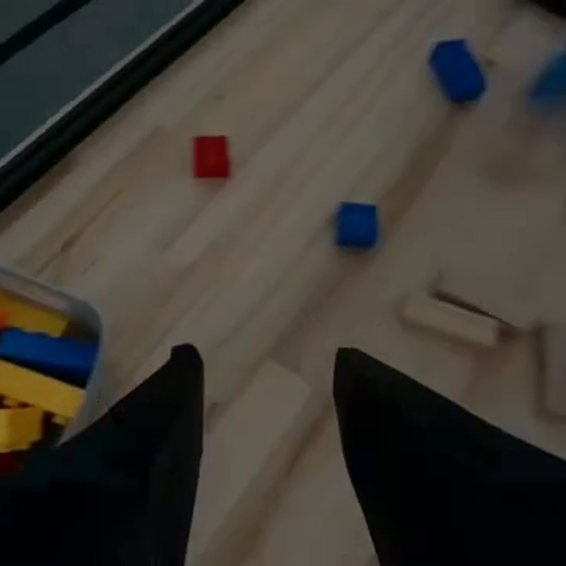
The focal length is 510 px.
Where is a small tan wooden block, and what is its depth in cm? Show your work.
Position in the image: (474, 329)
Endpoints: (403, 304), (497, 336)
Span in the image = √((497 − 403)² + (336 − 304)²) = 99 px
True span ≈ 7.5 cm
Depth = focal length × true span / span in the image = 510 × 7.5 / 99 = 38.6 cm
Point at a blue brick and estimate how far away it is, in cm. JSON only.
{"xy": [55, 356], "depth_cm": 31.9}
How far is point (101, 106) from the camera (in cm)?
46.8
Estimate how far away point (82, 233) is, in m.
0.43
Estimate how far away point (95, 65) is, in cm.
164.1
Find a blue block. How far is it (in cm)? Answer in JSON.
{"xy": [456, 69], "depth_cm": 50.7}
